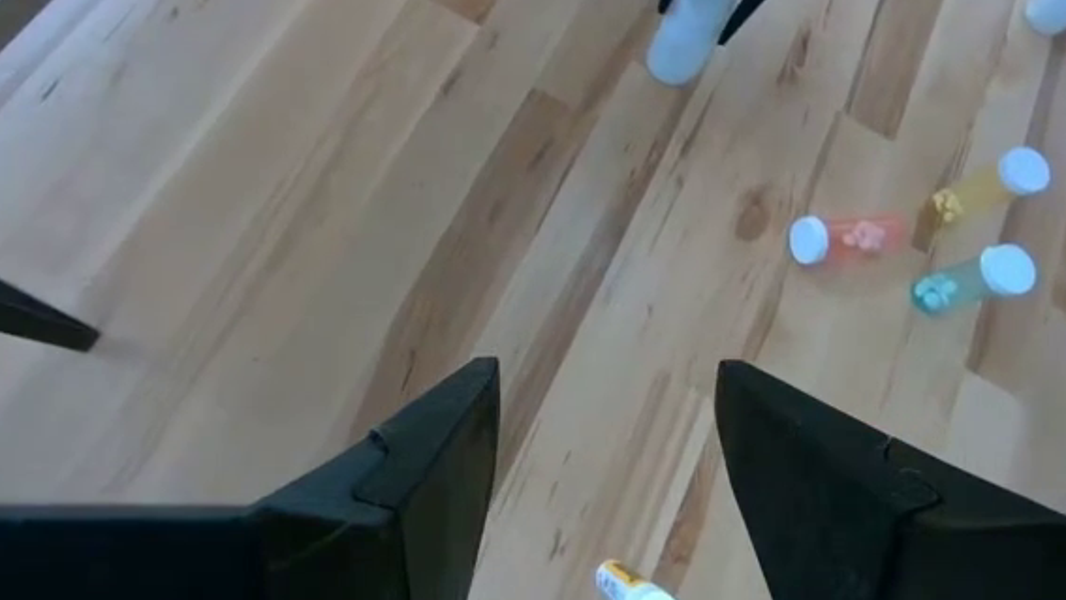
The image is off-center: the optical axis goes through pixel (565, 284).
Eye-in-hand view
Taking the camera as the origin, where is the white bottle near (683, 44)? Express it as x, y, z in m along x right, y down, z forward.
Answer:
(0.067, -0.135, 0.343)
